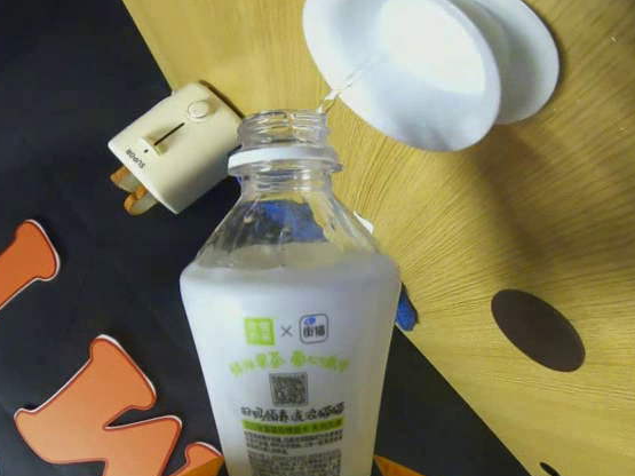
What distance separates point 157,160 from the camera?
0.412 metres

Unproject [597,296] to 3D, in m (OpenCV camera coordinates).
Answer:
(0.181, 0.030, 0.181)

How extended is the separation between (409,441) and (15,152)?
0.896 m

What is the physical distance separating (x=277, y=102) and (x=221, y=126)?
113mm

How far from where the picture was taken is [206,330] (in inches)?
3.20

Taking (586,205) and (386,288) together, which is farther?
(586,205)

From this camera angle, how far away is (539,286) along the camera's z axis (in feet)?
0.760

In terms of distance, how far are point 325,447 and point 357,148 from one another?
11.33 inches

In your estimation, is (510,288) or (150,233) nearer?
(510,288)

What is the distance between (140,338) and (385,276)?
56.0 centimetres

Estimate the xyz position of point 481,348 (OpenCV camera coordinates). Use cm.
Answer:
(19.4, 13.6, 37.7)

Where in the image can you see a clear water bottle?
(292, 347)

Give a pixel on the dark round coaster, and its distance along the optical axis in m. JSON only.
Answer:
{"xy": [538, 330], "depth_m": 0.262}

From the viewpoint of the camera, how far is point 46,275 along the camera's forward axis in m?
0.519

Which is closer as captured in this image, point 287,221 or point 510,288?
point 287,221

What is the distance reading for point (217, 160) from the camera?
457mm

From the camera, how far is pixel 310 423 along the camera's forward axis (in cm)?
7.8

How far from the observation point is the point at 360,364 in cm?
8.3

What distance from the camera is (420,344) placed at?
21.15 inches

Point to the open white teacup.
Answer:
(412, 49)
